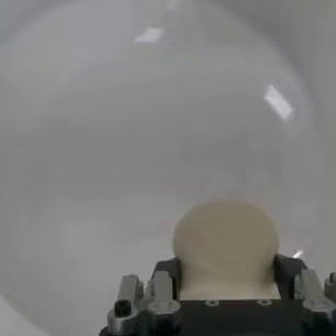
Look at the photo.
### From the camera, how far is the plate at x=55, y=171? Report lengths in mm. Roughly is fine.
313 millimeters

### Compare the depth of the surface at x=167, y=36 and the surface at x=330, y=87; which is closer to the camera?
the surface at x=167, y=36

### What's the camera's distance to the surface at x=21, y=188? Report lengths in mm. Roughly is fine.
304 millimeters

### Range to the surface at x=285, y=152? Report lengths in mm. Roughly is fine.
349 millimeters

### I'd like the distance from the camera to the surface at x=301, y=75. Report lengths in mm. Roughly is fine.
365 millimeters

### At what distance from the camera does the surface at x=120, y=75 appear? Report lengths in mm. Roughly is fine.
322 millimeters

### Estimate how far the plate at x=55, y=171 lies from the surface at x=301, y=75 in the physical scene. Report lengths in mm. Roughly is fine.
255 millimeters

### Checking: how far is the surface at x=37, y=42 from my camera right now? Report lengths in mm. Roughly is fine.
291 millimeters

